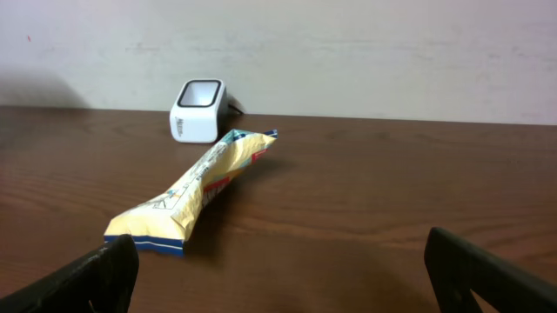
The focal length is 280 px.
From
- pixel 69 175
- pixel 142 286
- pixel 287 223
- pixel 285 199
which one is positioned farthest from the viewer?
pixel 69 175

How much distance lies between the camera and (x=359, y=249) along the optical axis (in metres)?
0.296

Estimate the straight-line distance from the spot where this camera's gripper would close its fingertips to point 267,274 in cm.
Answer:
20.0

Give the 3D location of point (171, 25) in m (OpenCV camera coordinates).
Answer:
(-0.206, -0.257, 0.556)

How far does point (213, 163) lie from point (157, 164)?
0.181 m

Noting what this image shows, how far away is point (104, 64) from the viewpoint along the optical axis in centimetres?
62.7

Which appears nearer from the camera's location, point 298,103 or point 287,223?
point 287,223

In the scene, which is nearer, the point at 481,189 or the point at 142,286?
the point at 142,286

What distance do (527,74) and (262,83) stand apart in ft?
1.569

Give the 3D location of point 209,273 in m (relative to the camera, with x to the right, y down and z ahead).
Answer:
(-0.066, 0.118, 0.281)

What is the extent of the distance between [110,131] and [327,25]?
47.7cm

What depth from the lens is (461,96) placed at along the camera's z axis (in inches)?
20.77

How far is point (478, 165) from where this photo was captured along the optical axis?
16.55 inches

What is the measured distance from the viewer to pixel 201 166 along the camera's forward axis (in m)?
0.323

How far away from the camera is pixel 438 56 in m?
0.500

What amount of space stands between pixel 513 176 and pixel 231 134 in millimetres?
397

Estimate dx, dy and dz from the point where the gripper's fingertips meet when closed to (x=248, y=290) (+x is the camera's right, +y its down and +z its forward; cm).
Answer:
(-2.5, 9.2, 16.8)

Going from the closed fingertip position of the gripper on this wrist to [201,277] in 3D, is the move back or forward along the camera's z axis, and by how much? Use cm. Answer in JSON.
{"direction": "forward", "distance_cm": 18.2}

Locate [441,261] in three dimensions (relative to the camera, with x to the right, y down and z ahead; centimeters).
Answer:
(5.1, 3.2, 8.6)

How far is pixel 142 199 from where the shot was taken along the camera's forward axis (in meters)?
0.385

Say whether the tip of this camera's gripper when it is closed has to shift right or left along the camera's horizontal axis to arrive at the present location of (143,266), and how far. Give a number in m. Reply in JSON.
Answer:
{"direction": "left", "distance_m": 0.138}

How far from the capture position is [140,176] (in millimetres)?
434

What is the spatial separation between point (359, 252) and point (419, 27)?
15.98 inches

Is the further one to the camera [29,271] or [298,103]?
[298,103]

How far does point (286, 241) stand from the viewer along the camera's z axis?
0.311 meters

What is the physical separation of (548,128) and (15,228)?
2.807 ft

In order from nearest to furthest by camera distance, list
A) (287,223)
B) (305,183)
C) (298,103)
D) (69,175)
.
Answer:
(287,223), (305,183), (69,175), (298,103)
